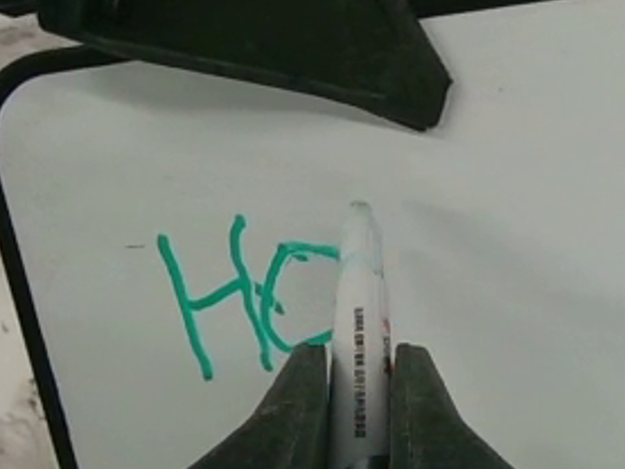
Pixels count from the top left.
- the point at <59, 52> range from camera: 22.8 centimetres
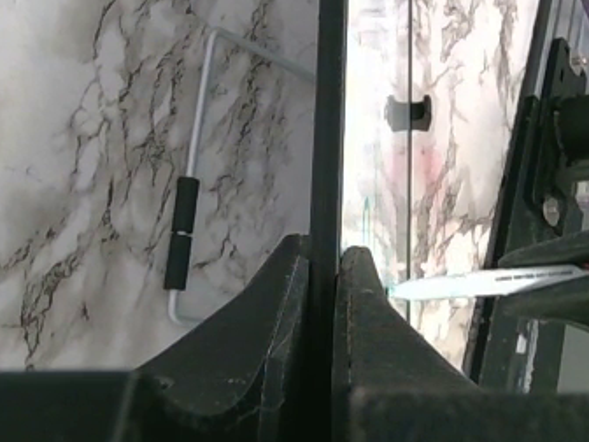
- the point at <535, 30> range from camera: 65.4 centimetres
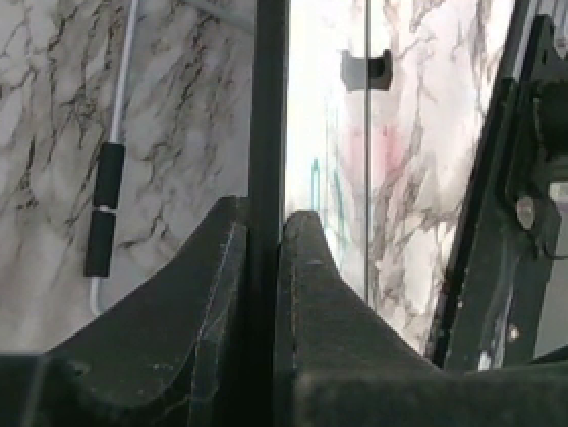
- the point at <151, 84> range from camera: 35.3 centimetres
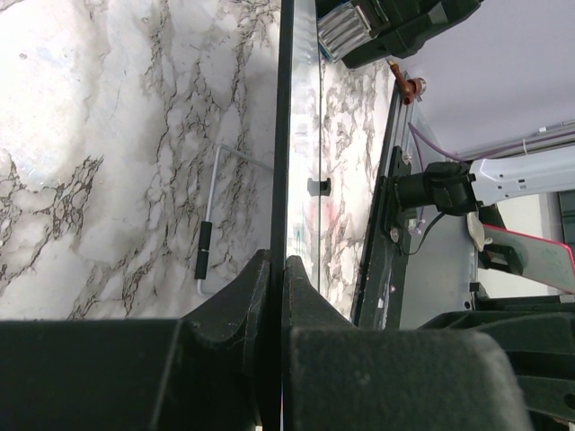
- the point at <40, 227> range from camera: 23.0 centimetres
